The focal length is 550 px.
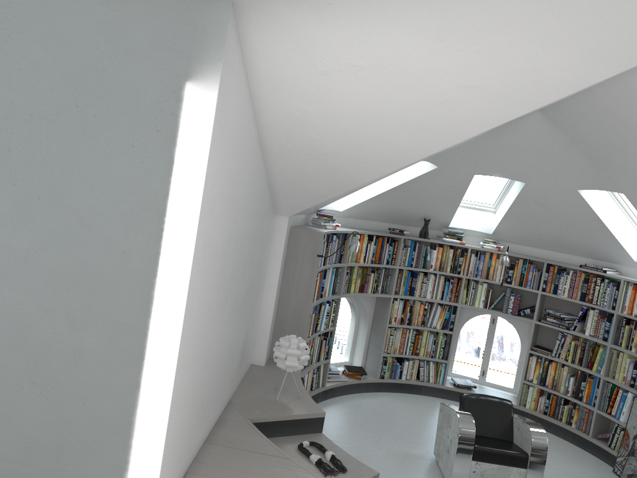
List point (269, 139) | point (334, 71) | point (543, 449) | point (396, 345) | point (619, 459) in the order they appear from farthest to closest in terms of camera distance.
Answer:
point (396, 345) > point (619, 459) > point (543, 449) > point (269, 139) > point (334, 71)

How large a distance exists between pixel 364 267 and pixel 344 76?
4.07 m

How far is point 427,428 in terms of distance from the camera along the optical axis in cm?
625

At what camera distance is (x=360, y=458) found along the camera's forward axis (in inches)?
208

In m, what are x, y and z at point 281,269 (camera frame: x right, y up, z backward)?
(-0.36, -0.46, -5.39)

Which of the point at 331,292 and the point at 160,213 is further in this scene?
the point at 331,292

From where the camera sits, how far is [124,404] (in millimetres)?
2736

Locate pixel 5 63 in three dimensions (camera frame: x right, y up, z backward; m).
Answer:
(-1.52, 0.77, -2.68)

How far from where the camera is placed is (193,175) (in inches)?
104

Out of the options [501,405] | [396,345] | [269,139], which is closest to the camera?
[269,139]

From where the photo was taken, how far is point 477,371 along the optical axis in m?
31.3

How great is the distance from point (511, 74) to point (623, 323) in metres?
4.68

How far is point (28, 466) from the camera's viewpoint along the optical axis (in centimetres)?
279

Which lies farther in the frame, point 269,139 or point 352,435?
point 352,435

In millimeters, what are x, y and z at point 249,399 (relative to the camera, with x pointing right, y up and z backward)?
(-569, -1449, -4521)

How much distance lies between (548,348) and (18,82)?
6662mm

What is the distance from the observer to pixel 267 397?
15.2 ft

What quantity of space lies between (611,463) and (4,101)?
262 inches

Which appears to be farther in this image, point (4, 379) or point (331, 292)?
point (331, 292)

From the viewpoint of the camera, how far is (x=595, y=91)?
4073 millimetres

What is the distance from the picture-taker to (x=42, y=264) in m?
2.72

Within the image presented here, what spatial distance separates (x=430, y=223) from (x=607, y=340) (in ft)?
8.11

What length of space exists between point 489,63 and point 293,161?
5.84 feet
